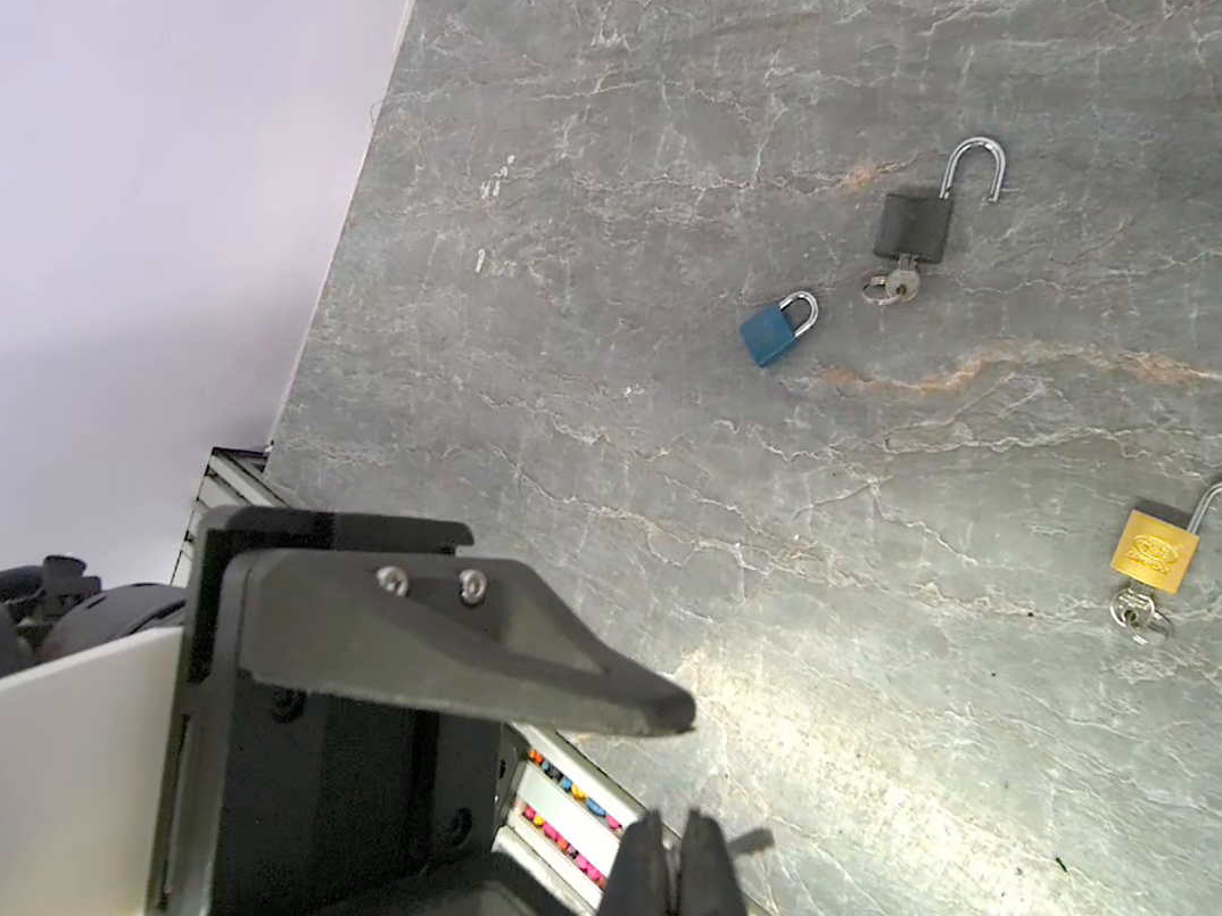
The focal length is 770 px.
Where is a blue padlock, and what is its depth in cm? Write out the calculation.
Location: (776, 328)
Endpoints: (747, 349), (820, 304)
Apparent size = √((820 − 747)² + (349 − 304)²) = 86 px
Real size ≈ 4.4 cm
Depth = focal length × real size ÷ apparent size = 770 × 4.4 ÷ 86 = 39.4 cm
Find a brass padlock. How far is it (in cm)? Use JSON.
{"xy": [1158, 550], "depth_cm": 30.7}
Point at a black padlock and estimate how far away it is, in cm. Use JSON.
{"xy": [916, 225], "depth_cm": 37.1}
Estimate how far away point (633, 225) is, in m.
0.475
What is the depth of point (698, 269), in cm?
44.7
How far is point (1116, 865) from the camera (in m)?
0.311
